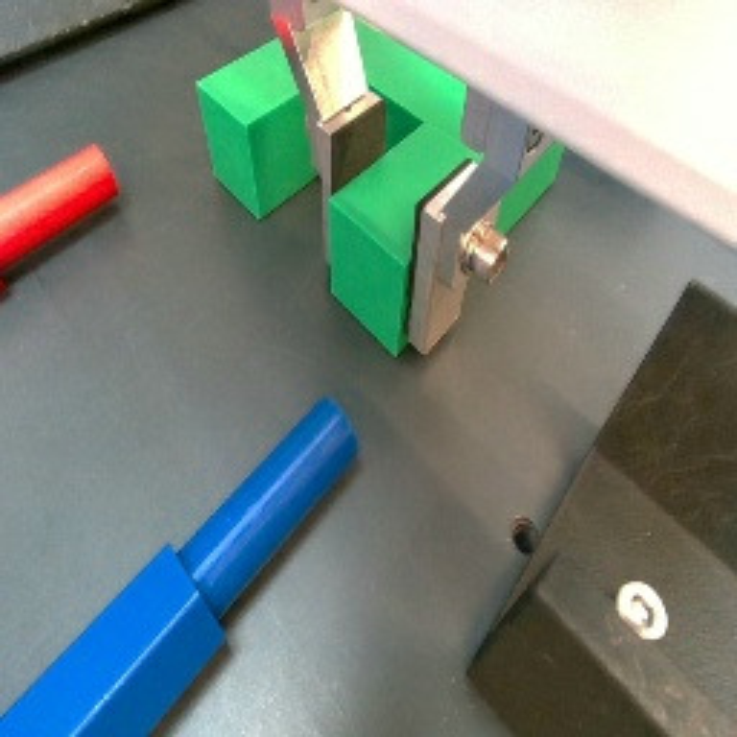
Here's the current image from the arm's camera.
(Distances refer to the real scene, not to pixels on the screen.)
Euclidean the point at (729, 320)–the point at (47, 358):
18.9 centimetres
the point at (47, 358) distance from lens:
14.1 centimetres
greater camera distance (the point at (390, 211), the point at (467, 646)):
The point at (390, 211)
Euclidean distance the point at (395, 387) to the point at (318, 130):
6.4 centimetres
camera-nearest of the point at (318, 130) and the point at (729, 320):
The point at (729, 320)
